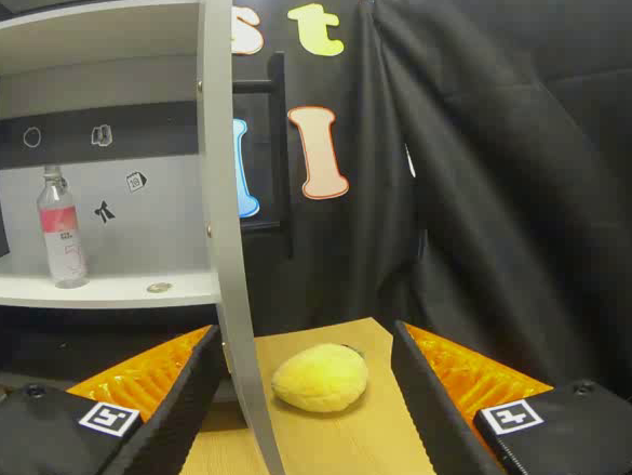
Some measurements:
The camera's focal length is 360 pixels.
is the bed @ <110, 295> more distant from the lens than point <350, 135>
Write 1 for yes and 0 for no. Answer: No bed visible
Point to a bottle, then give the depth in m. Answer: <61, 225>, 0.369 metres
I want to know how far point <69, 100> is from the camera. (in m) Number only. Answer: 0.485
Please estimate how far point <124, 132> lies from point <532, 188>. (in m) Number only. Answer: 0.924
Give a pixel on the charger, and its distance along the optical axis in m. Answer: Not found
